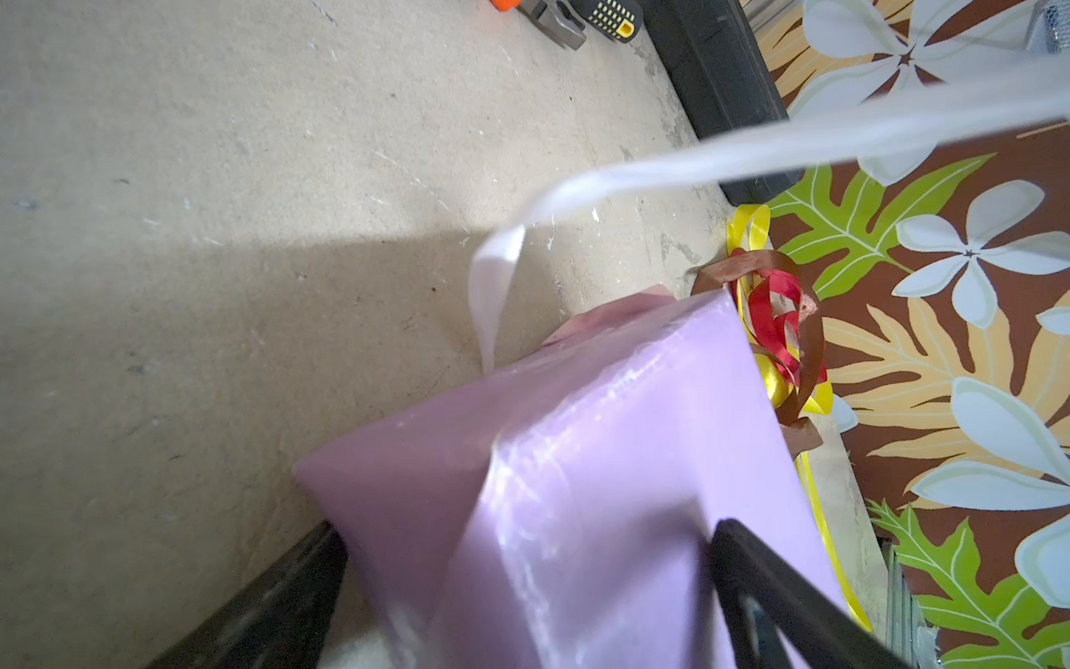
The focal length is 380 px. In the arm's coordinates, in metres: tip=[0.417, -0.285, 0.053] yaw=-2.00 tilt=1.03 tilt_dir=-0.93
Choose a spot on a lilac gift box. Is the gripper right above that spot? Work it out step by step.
Lilac gift box: pixel (603, 489)
Spot straight below the gripper: (532, 543)
Offset right in the image ≈ -0.008 m (as if seen from straight overhead; perspective puts the point's pixel right of the landing spot)
Offset up in the image ≈ 0.012 m
Image right, in the arm's axes = (cos(yaw), sin(yaw)) = (cos(-2.00), sin(-2.00)) = (-0.416, -0.909)
Image up, in the arm's axes = (-sin(yaw), cos(yaw)) = (0.909, -0.416)
Move = offset right × image right + offset up × image up = -0.008 × (-0.416, -0.909) + 0.012 × (0.909, -0.416) = (0.014, 0.002) m
Goal = tip + move = (0.417, -0.285) + (0.014, 0.002) = (0.431, -0.283) m
Length of the move = √(0.014² + 0.002²) = 0.014 m
Lined up (within 0.02 m)? 0.014 < 0.02, so yes
